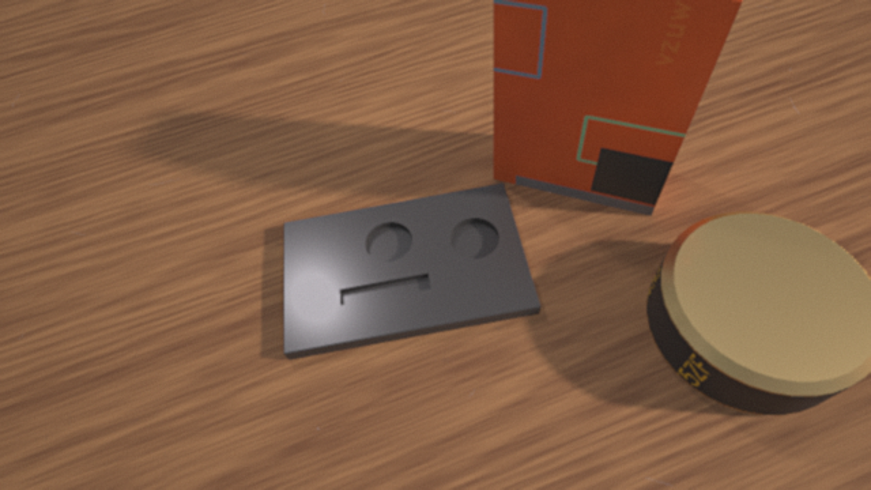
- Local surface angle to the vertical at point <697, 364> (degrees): 0°
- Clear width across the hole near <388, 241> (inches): 1 in
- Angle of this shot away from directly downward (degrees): 33°
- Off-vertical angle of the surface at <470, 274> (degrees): 90°
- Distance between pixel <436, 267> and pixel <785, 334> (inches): 6 in
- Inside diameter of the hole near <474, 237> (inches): 1 in
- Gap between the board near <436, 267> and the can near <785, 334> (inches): 2 in
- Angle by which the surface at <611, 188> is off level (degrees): 90°
